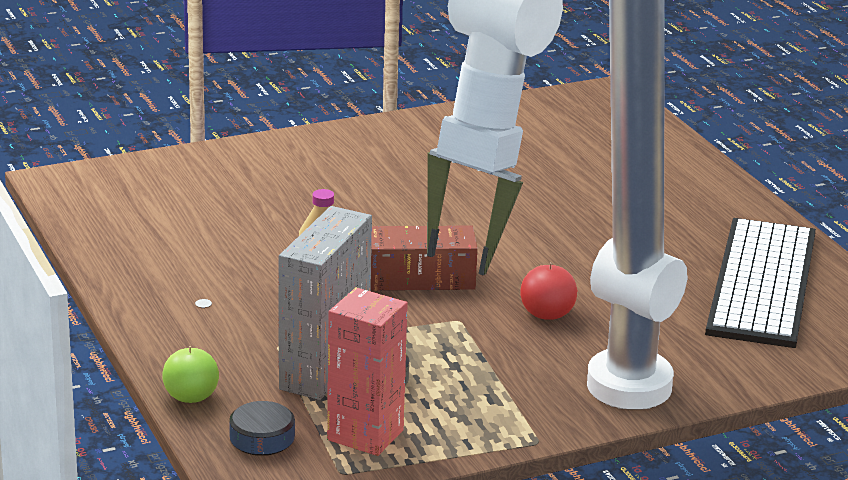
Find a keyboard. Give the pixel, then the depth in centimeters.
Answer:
(762, 283), 319.9 centimeters

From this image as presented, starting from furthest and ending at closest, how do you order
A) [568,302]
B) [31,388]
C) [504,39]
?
[568,302] → [31,388] → [504,39]

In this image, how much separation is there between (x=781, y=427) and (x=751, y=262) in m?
1.072

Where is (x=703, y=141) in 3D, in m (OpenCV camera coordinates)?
(0.477, -0.168, 3.663)

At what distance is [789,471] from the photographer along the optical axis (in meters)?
4.109

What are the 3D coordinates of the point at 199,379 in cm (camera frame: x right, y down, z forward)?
(-29.8, 18.5, 284.9)

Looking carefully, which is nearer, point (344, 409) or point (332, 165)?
point (344, 409)

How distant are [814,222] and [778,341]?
201.7 cm

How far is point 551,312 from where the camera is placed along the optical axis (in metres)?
3.079

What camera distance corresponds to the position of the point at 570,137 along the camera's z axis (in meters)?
3.661

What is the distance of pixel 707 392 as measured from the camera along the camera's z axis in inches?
116.16

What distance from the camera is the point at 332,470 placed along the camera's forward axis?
275.7 centimetres

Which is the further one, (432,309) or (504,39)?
(432,309)

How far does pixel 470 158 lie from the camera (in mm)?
2451

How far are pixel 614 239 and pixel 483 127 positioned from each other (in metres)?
0.451

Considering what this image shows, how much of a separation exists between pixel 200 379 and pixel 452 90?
2865 millimetres

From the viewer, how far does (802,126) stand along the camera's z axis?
18.041 feet

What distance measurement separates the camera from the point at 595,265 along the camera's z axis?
2.860 metres
